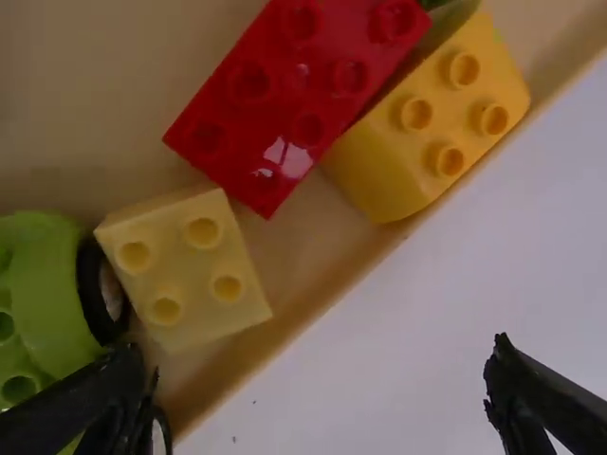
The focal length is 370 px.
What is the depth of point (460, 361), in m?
0.155
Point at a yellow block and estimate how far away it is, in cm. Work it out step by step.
Position in the image: (450, 111)
Opposite edges: (352, 201), (509, 57)
Size in the image = sqrt((509 - 352)**2 + (201 - 57)**2) = 213 px
Real size ~ 5.8 cm
Depth = focal length * real size / size in the image = 370 * 5.8 / 213 = 10.1 cm
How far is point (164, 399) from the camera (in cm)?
12.7
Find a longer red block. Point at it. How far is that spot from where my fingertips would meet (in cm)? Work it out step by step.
Where the fingertips would meet: pixel (313, 365), depth ~ 9.5 cm
Longer red block: pixel (302, 71), depth ~ 8.5 cm
Ahead = object depth - fingertip depth = 8.5 - 9.5 = -1.0 cm
Right of the fingertips ~ -0.3 cm
Down from the fingertips ~ -7.1 cm
Straight-line distance = sqrt(ahead**2 + right**2 + down**2) = sqrt((-1.0)**2 + (-0.3)**2 + (-7.1)**2) = 7.2 cm
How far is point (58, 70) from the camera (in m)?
0.092
